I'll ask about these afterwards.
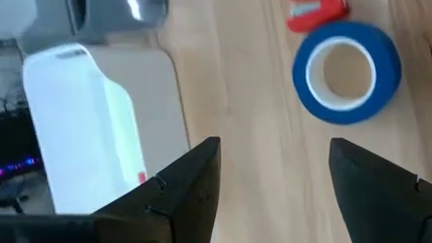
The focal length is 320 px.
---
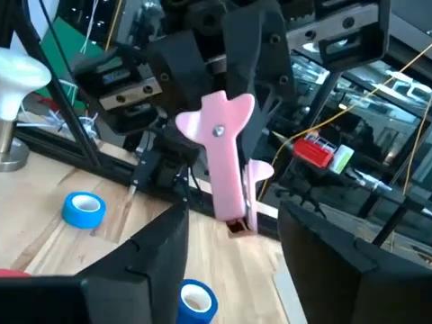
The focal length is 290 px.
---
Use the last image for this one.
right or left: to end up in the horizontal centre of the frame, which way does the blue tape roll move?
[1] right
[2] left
1
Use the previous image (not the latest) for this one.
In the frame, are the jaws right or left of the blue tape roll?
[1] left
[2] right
1
